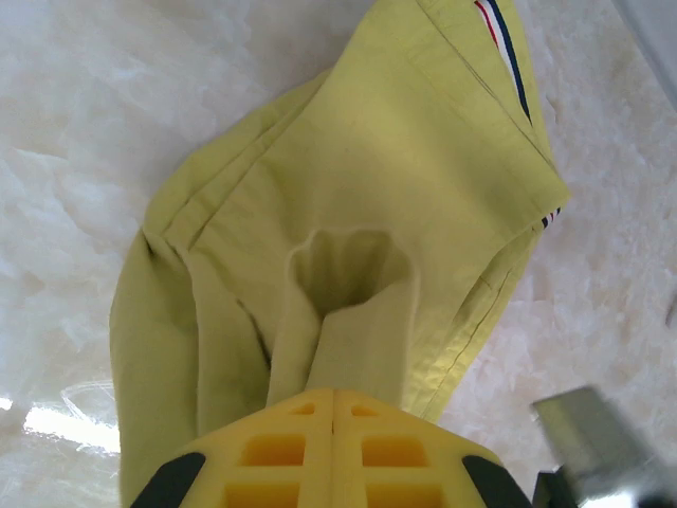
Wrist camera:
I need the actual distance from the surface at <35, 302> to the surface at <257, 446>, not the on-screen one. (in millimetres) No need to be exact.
211 mm

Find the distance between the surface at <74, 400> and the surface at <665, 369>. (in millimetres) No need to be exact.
647 mm

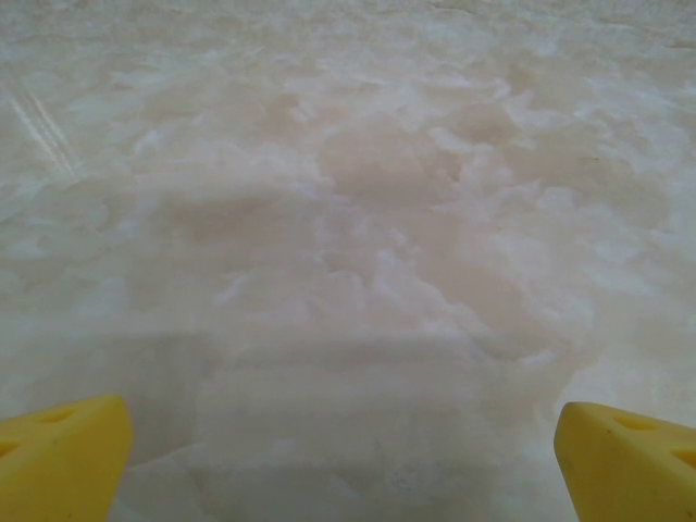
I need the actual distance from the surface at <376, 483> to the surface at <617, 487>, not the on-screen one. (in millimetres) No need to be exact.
71 mm

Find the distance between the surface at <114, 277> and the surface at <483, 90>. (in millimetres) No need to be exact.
220 mm

